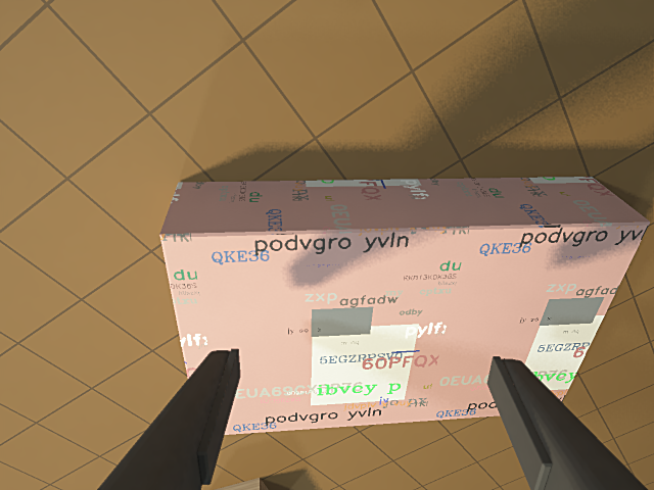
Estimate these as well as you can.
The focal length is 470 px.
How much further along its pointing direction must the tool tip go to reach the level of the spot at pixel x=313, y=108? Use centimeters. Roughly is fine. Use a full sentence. Moving straight along its axis, the tool tip reaches the level of the spot at pixel x=313, y=108 after 6 cm.
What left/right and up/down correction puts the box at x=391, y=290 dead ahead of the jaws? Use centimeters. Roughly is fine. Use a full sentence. In the wrist camera view, aligning the jaws with the box at x=391, y=290 takes a move of 1 cm right and 1 cm up.
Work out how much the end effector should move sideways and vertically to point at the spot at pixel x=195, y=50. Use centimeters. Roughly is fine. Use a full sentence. Centering the claw on the spot at pixel x=195, y=50 means moving it 5 cm left and 8 cm up.
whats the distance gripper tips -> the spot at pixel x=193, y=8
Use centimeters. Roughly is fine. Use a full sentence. Distance from the claw tips to the spot at pixel x=193, y=8 is estimated at 12 cm.
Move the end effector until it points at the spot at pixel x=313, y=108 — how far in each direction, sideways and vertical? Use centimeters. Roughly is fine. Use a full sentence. Relative to where the gripper currently aims, the spot at pixel x=313, y=108 lies 2 cm left and 6 cm up.
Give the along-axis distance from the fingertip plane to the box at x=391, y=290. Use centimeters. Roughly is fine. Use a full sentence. The fingertips would come level with the box at x=391, y=290 after a forward move of 3 cm.
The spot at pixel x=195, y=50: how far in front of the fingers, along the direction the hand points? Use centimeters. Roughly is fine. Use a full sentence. Measured along the approach axis, the fingertips are short of the spot at pixel x=195, y=50 by 5 cm.
